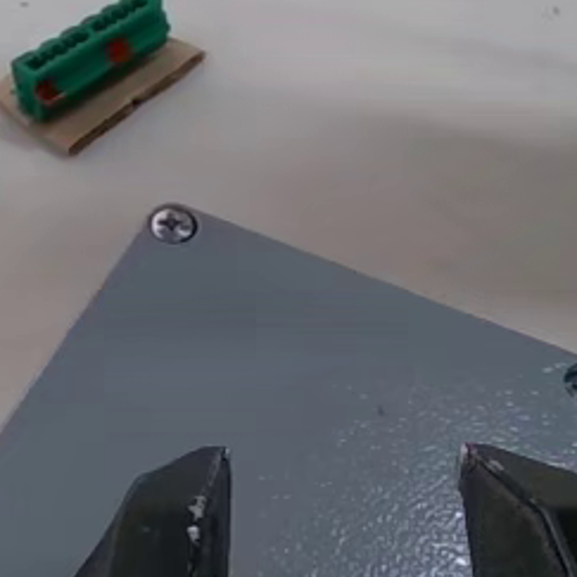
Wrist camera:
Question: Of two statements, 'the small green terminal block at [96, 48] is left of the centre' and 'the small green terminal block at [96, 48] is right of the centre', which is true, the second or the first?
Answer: The first

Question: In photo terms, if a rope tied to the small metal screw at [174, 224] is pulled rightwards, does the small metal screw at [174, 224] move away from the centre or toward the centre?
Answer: Toward the centre

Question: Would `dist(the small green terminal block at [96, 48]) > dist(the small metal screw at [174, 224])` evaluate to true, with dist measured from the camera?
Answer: Yes

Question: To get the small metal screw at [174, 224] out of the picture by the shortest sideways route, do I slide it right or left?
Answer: Left

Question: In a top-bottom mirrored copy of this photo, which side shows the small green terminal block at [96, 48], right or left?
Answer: Left

